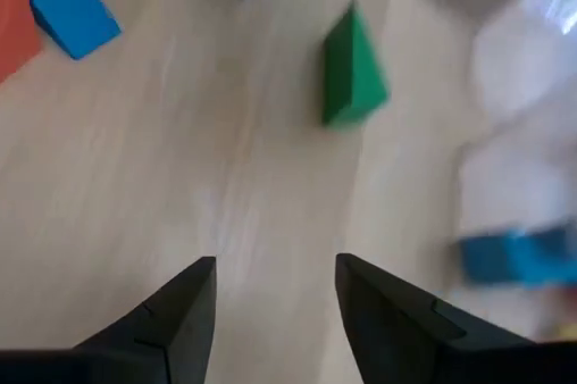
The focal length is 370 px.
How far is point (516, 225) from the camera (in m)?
0.230
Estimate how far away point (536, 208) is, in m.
0.238
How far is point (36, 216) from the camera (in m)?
0.155
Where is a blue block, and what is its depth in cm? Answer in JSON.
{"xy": [512, 256], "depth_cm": 18.3}
